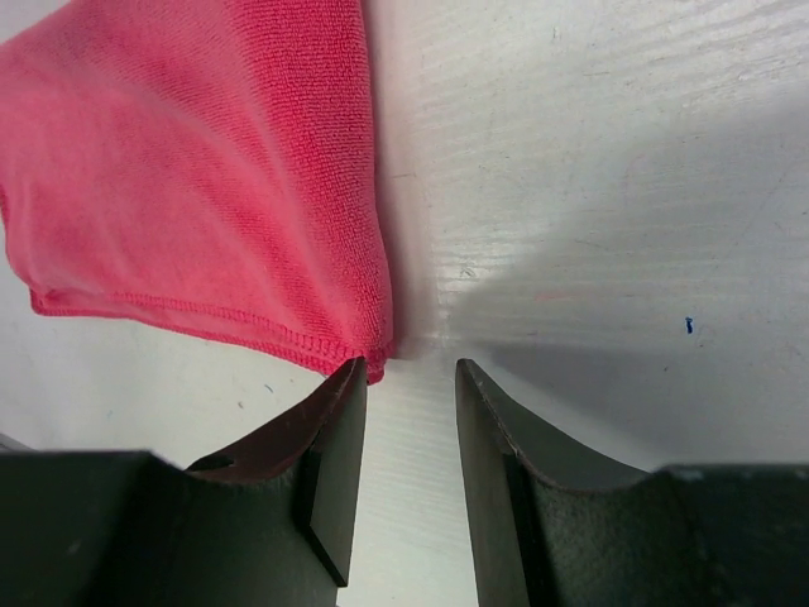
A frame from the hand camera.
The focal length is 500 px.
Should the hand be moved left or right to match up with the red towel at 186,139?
left
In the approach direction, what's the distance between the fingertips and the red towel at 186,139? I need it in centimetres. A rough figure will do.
9
